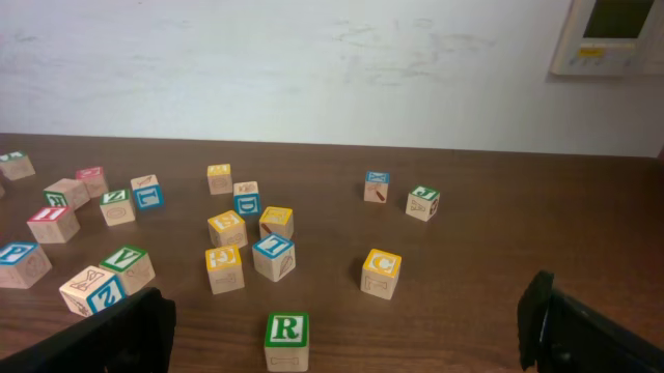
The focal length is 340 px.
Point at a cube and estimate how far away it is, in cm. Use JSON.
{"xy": [381, 268], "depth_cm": 30.4}
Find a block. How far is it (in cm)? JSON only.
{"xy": [24, 260], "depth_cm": 30.9}
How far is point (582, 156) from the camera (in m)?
0.607
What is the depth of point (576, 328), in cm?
7.2
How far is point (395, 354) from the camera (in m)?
0.264
